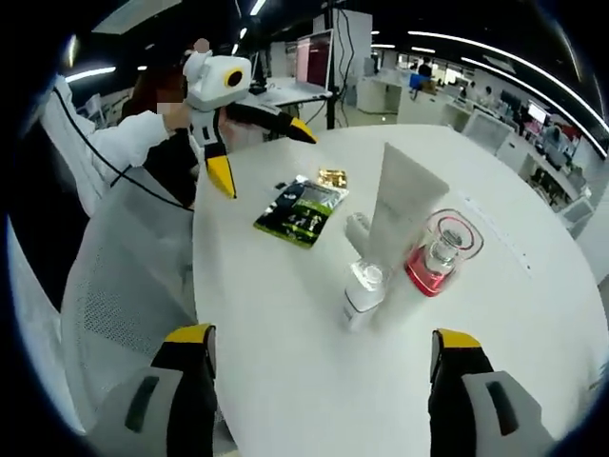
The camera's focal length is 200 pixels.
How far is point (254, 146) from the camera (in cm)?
57.3
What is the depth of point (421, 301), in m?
0.138
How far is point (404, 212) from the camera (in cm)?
13.8
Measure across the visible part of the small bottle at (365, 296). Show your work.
Real span ~ 3.2 cm
Edges: (345, 292), (382, 300)
Apparent span = sqrt((382 - 345)**2 + (300 - 292)**2) = 38 px
